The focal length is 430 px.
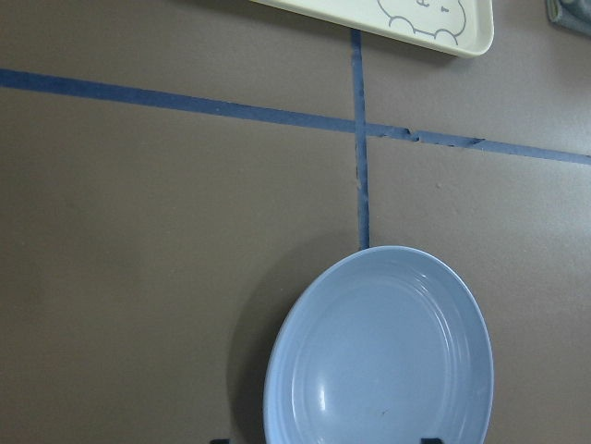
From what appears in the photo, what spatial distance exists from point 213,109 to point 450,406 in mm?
286

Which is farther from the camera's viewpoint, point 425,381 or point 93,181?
point 425,381

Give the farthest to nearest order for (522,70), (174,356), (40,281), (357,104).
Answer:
(522,70)
(357,104)
(174,356)
(40,281)

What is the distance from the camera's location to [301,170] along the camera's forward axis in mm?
305

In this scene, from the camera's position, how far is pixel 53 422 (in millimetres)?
225

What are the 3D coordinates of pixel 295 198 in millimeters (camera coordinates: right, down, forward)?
(-1, -18, 301)

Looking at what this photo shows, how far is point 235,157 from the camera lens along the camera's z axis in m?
0.282

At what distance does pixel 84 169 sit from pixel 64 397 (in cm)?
12.3

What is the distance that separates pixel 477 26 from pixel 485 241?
0.198 metres

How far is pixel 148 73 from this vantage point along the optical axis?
0.853 ft

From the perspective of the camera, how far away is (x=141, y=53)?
25.9 centimetres

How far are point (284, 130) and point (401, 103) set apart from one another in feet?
0.368

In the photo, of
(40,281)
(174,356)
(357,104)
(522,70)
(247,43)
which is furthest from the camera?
(522,70)

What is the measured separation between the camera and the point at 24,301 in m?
0.223

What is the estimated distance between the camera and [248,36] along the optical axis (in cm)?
29.2

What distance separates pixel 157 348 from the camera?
0.252 meters

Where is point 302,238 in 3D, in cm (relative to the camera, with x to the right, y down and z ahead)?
(0.5, 1.0, 30.2)

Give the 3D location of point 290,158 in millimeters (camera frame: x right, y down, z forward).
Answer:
(-4, -46, 301)

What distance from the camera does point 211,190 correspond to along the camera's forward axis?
0.897ft

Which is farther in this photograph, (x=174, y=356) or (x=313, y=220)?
(x=313, y=220)

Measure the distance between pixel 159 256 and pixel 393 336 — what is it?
18.2cm

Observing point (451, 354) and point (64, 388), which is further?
point (451, 354)

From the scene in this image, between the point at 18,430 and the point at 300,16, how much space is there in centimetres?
31.0
